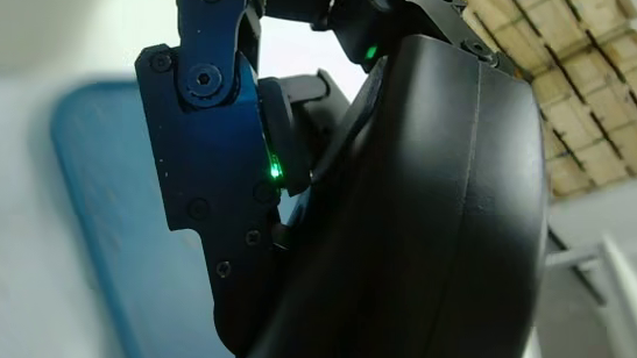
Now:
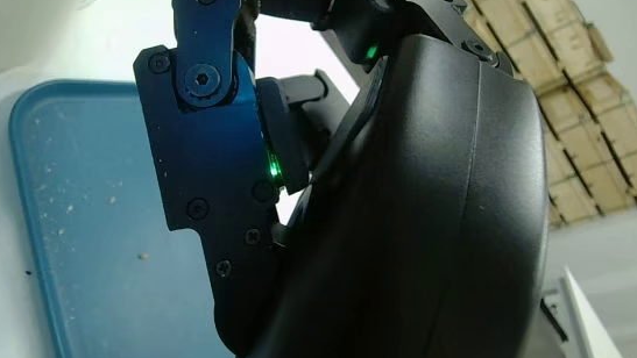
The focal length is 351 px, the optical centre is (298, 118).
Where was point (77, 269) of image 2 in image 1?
[132, 264]
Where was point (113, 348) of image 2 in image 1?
[175, 339]
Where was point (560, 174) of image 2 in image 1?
[588, 138]
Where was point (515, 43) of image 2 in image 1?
[535, 6]
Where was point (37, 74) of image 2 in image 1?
[71, 73]
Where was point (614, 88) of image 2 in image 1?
out of view
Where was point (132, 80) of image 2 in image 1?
hidden
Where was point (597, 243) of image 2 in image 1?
[628, 206]
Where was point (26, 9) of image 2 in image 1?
[57, 5]
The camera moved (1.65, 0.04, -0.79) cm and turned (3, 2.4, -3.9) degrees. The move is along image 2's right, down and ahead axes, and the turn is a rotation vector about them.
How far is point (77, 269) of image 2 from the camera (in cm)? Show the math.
Same point in image 1: (132, 264)
Lens distortion: small
With the camera's turn undone = (132, 264) rotated by (-3, -2.4, 3.9) degrees = (99, 277)
Shift in x = 99 - 77 = 22 px
Pixels from centre = 99 - 298 = -199 px
Depth = (focal length × move right - pixels from centre × move ahead) / shift = (351 × 1.65 - (-199) × (-0.79)) / 22 = (579.15 - 157.21) / 22 = 421.94 / 22 = 19.2 cm
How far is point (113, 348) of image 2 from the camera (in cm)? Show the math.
Same point in image 1: (175, 339)
Lens distortion: small
With the camera's turn undone = (175, 339) rotated by (-3, -2.4, 3.9) degrees = (137, 360)
Shift in x = 137 - 113 = 24 px
Pixels from centre = 137 - 298 = -161 px
Depth = (focal length × move right - pixels from centre × move ahead) / shift = (351 × 1.65 - (-161) × (-0.79)) / 24 = (579.15 - 127.19) / 24 = 451.96 / 24 = 18.8 cm
